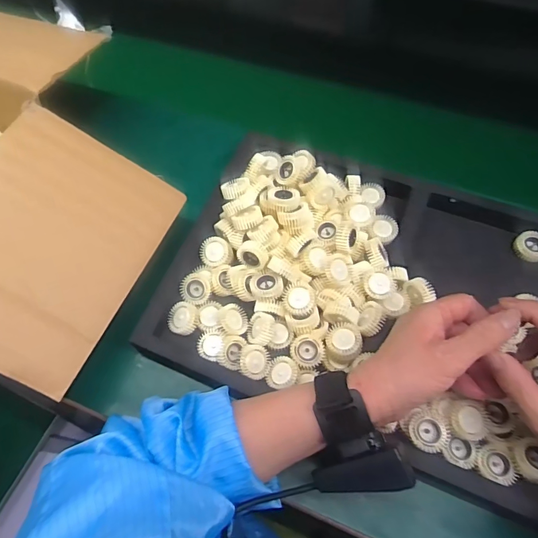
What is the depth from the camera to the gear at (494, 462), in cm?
32.7
